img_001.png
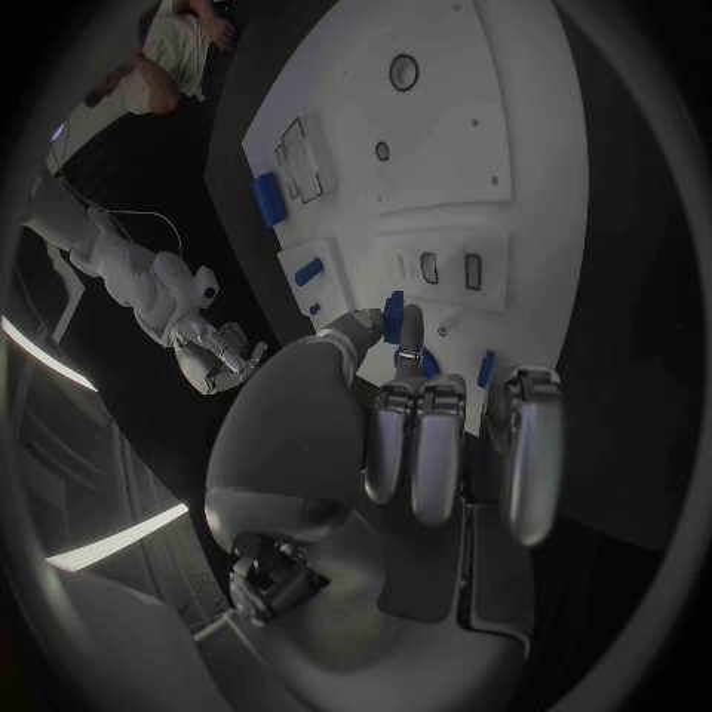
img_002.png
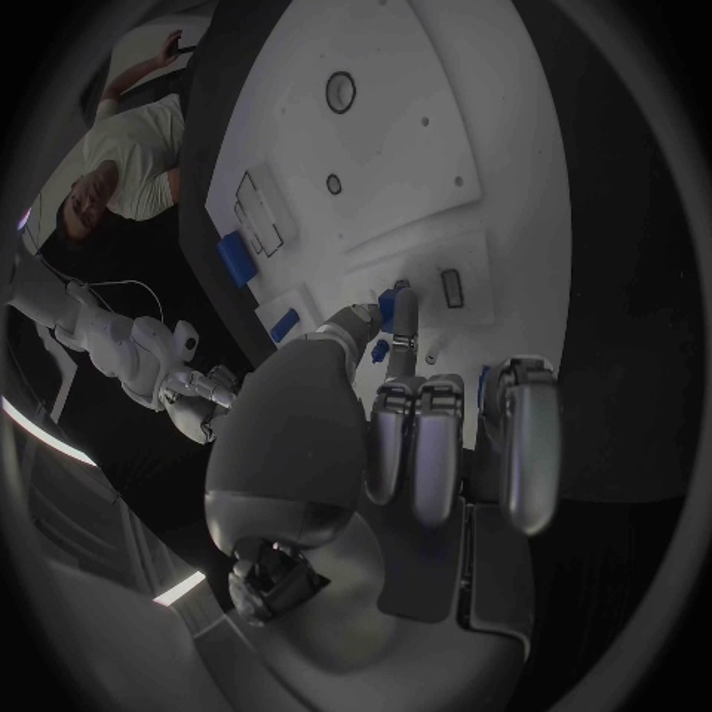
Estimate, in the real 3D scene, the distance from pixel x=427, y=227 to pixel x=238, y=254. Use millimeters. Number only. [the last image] 231
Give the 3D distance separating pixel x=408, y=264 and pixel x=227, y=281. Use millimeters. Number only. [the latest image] 372
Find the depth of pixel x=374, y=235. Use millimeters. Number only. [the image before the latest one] 181
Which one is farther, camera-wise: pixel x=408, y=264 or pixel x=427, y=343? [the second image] pixel x=427, y=343
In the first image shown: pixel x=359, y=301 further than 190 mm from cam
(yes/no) Yes.
